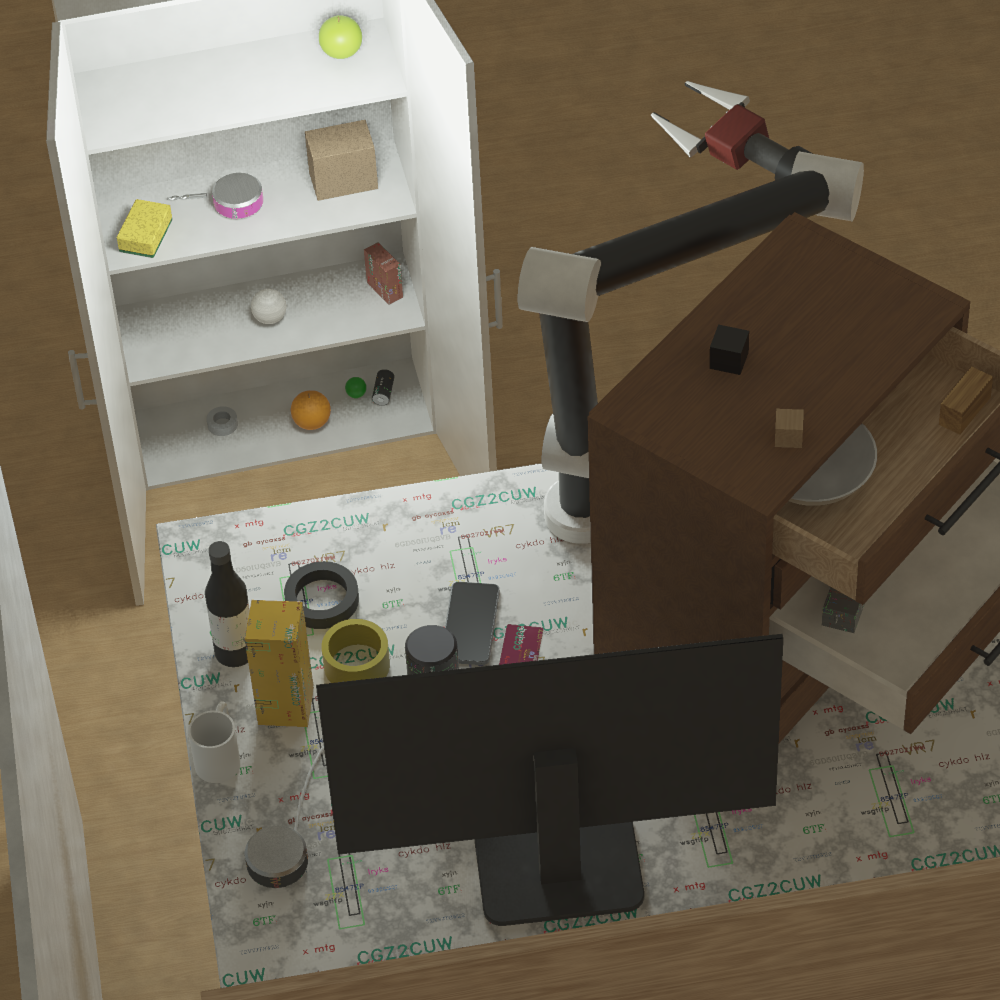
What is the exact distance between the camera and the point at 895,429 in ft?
14.526

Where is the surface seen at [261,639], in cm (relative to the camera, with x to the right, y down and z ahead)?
(-32.8, 19.2, 453.4)

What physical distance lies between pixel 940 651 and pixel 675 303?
1.953m

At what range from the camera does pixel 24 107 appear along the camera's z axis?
6.629 metres

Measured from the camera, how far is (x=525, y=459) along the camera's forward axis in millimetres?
5969

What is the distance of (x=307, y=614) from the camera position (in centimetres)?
478.4

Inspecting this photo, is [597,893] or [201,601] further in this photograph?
[201,601]

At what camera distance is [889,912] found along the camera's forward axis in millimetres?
3876

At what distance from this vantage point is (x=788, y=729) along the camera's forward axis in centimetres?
461.5

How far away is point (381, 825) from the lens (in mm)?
4382

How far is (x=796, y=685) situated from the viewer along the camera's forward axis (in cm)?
457.0

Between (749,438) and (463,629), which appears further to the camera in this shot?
(463,629)

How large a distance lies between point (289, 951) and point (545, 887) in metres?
0.357

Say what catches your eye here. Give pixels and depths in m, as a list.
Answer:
- card (521, 644): 4.763 m
- box (279, 663): 4.571 m

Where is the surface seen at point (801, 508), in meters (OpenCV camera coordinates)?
(0.397, 0.011, 4.344)

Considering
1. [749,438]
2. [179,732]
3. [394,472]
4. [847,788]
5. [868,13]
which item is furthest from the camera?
[868,13]

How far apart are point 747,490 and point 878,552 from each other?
187mm

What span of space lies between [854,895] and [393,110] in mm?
2196
